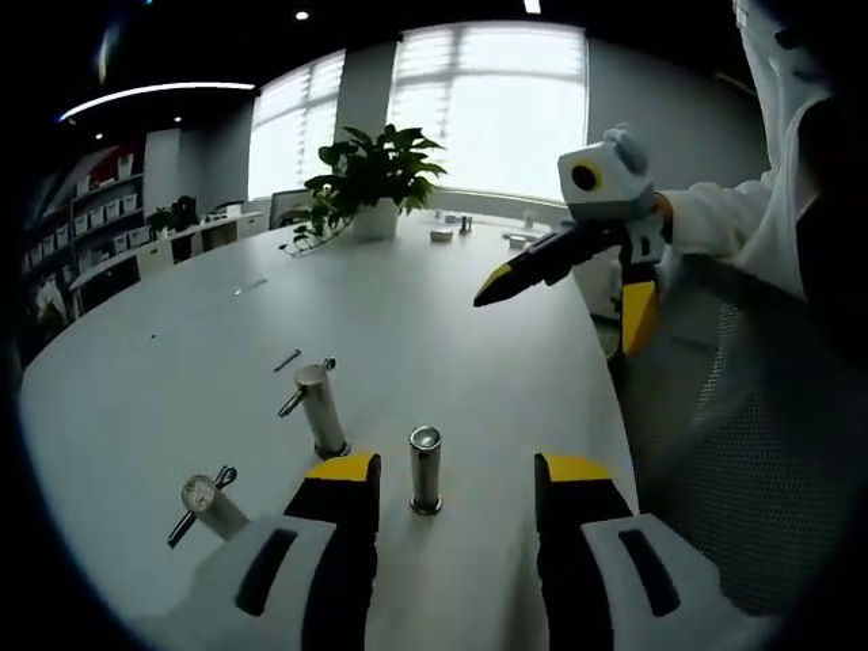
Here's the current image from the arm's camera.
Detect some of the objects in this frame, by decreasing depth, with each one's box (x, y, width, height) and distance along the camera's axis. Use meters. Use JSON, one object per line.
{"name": "white cabinet", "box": [236, 214, 31, 26], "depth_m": 2.388}
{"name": "white plant pot", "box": [351, 199, 48, 42], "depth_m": 0.758}
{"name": "green potted plant", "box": [294, 125, 154, 116], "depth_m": 0.694}
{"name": "metal cylindrical pin", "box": [294, 365, 56, 93], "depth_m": 0.142}
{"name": "metal cylindrical pin", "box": [410, 426, 32, 89], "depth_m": 0.115}

